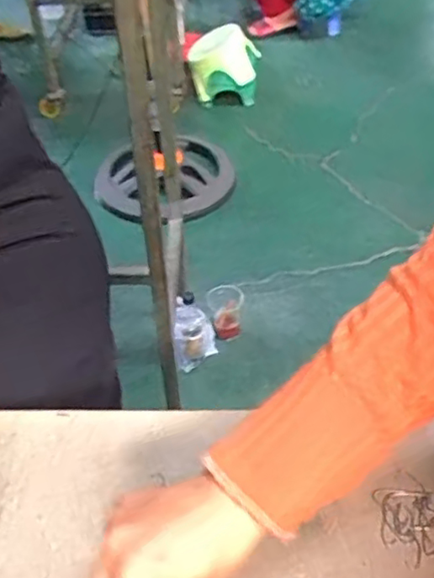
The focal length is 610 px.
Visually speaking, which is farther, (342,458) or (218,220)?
(218,220)

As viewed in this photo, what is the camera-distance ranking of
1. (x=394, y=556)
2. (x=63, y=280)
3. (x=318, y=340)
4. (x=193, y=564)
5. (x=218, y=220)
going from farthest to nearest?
(x=218, y=220) > (x=318, y=340) > (x=63, y=280) > (x=394, y=556) > (x=193, y=564)

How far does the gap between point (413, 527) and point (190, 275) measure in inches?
53.66

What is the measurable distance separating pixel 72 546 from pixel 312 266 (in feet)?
5.235

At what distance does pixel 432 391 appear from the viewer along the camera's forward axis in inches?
12.87

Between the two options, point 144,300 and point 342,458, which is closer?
point 342,458

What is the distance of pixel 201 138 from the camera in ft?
8.122

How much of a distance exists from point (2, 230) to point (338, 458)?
39.3cm

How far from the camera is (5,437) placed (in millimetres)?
494

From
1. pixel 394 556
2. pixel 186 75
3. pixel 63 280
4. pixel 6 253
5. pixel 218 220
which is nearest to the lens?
pixel 394 556

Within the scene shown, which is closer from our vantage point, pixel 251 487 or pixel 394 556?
pixel 251 487

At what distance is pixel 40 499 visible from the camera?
45.2cm

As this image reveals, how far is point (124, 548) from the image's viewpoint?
11.59 inches

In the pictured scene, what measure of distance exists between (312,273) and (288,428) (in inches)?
63.92

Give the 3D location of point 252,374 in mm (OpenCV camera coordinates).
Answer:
(97, 235, 1642)

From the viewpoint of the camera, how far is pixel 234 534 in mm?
306

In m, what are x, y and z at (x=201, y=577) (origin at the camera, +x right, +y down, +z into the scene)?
(-0.008, 0.151, 0.299)

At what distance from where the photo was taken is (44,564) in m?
0.413

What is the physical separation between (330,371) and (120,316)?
1456 mm

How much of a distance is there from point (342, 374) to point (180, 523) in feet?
0.386

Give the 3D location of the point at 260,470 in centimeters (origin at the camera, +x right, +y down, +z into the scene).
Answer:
(2.3, 9.6, 31.1)

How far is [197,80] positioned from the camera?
9.097ft

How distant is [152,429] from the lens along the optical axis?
494 millimetres
